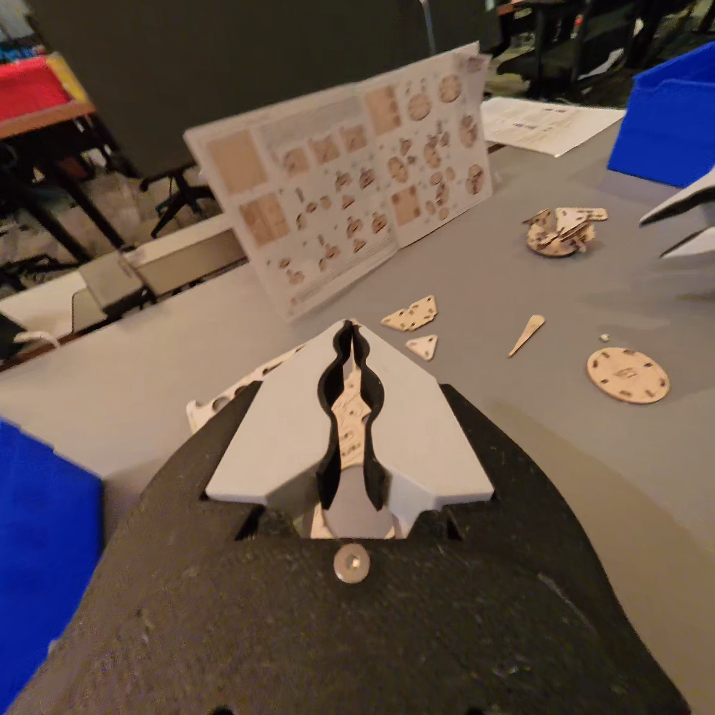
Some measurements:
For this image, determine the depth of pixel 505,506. 6.3 cm.
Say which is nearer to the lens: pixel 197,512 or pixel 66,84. Pixel 197,512.
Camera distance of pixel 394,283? 35.1 cm.
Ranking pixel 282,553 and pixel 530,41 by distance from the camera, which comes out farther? Pixel 530,41.
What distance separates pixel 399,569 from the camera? 4.9 cm.
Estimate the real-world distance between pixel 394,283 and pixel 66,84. 151.1 cm.
